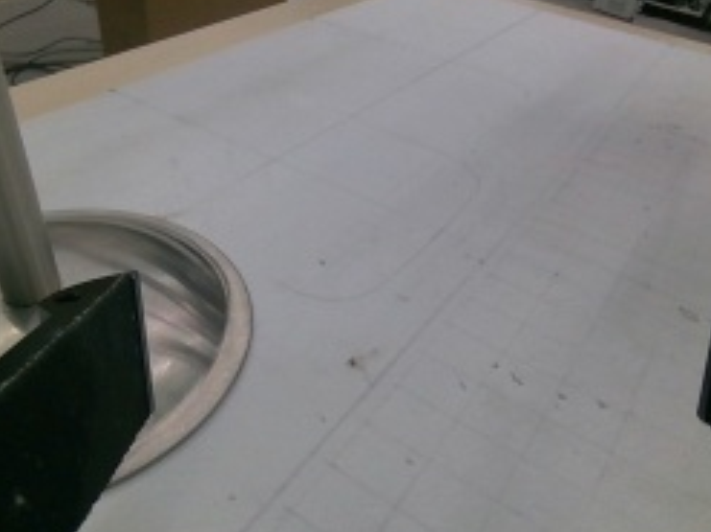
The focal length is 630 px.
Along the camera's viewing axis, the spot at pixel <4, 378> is 6.2 cm out.
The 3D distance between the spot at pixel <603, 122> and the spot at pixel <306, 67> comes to 22.1 cm.
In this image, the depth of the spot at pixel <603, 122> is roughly 44.1 cm.
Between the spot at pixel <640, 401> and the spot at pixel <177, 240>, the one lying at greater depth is the spot at pixel <177, 240>.
